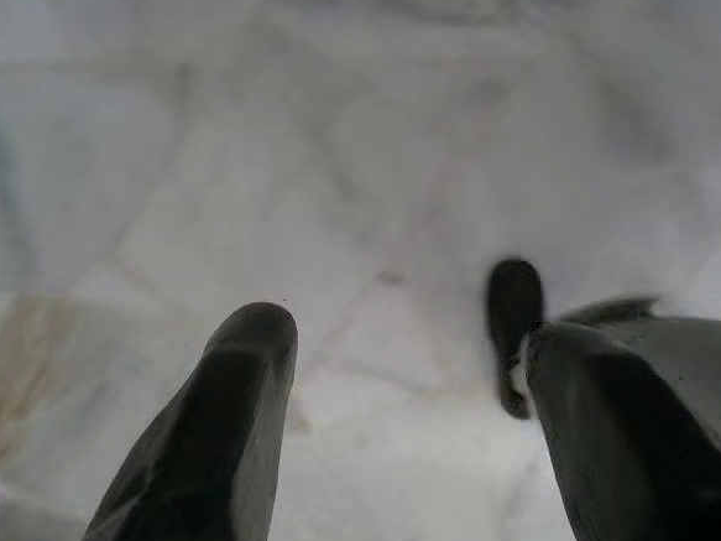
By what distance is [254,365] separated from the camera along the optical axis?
0.236 ft

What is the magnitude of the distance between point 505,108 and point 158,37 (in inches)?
22.87

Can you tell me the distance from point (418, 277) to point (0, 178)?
738 mm

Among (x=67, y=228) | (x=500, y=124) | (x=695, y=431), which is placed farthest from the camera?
(x=67, y=228)

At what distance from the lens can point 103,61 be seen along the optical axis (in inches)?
33.31

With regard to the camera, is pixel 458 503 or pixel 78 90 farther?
pixel 78 90

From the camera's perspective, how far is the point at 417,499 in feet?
2.136

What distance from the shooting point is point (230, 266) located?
66.9cm

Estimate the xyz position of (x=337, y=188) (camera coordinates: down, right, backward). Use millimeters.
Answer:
(-103, -30, -641)

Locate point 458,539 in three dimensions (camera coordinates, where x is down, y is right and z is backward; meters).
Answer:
(0.352, 0.128, -0.647)

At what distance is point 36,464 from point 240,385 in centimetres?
91.0

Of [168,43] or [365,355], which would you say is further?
[168,43]

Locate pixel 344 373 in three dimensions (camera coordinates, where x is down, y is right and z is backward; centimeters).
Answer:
(13.3, -2.1, -65.0)

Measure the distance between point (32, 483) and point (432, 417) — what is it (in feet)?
2.108

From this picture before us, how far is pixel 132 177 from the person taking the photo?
0.803m

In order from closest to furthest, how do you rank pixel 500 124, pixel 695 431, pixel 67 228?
pixel 695 431 < pixel 500 124 < pixel 67 228

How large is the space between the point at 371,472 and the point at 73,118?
74.5 centimetres

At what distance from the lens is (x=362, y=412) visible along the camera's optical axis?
2.138ft

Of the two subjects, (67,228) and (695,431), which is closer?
(695,431)

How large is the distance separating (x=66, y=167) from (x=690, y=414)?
95.9cm

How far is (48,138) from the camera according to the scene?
852mm

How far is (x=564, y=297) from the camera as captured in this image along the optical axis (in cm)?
61.4

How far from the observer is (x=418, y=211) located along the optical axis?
62.9 centimetres
